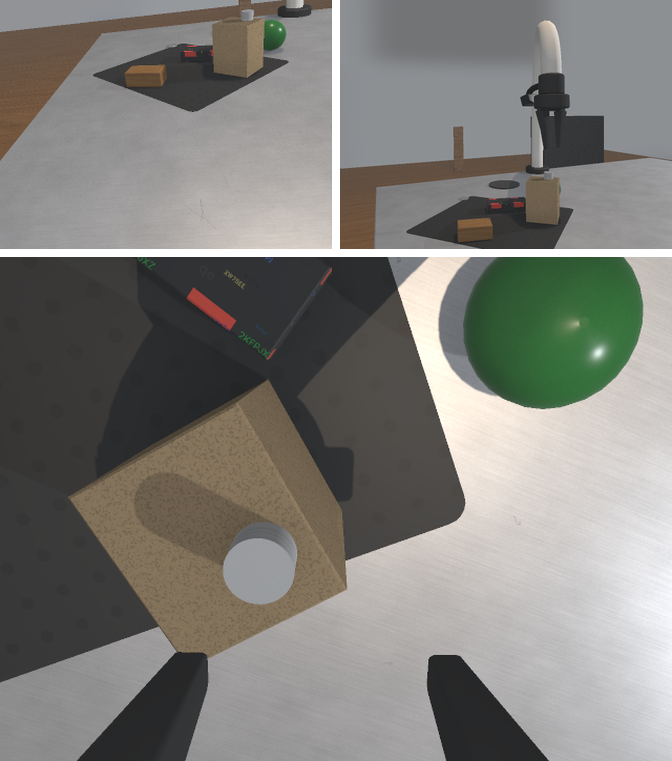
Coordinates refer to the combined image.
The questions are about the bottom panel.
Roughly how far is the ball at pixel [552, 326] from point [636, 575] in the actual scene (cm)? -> 14.4 centimetres
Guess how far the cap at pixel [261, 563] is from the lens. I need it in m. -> 0.156 metres
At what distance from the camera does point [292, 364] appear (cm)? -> 23.6 centimetres
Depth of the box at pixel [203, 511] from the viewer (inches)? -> 6.6 inches
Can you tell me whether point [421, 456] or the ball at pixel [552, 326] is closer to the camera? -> the ball at pixel [552, 326]
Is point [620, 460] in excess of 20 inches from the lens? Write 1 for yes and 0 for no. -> 0
